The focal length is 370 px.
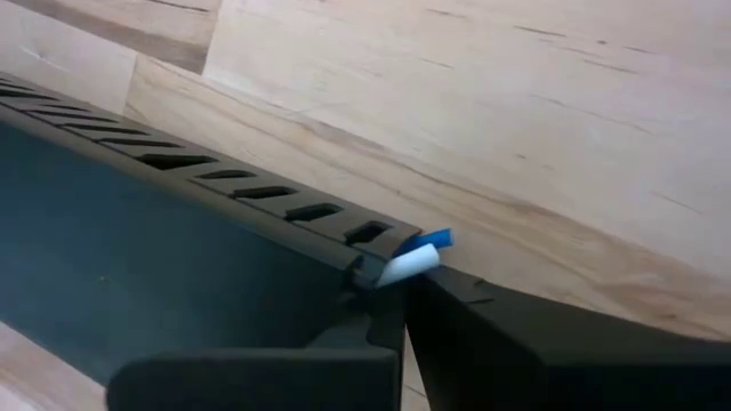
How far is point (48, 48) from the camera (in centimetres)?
14.2

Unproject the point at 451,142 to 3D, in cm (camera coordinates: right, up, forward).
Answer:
(2.3, 1.8, 10.1)

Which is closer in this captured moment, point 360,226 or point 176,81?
point 360,226

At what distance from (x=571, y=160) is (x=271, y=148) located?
0.282 feet

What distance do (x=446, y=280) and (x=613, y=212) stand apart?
1.82 inches

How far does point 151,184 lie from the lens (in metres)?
0.087

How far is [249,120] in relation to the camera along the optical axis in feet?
0.389

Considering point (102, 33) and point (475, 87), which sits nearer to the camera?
point (475, 87)

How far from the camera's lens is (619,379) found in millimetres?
34

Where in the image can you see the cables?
(414, 256)

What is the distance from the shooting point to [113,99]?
0.135m

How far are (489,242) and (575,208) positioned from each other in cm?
2.3

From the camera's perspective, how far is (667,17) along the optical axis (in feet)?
0.274

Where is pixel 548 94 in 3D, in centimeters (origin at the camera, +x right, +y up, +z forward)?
(4.6, 2.8, 9.2)

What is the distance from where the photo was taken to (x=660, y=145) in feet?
0.284

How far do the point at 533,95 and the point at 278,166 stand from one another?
0.076 meters

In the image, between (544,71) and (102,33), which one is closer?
(544,71)

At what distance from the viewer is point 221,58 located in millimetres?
119
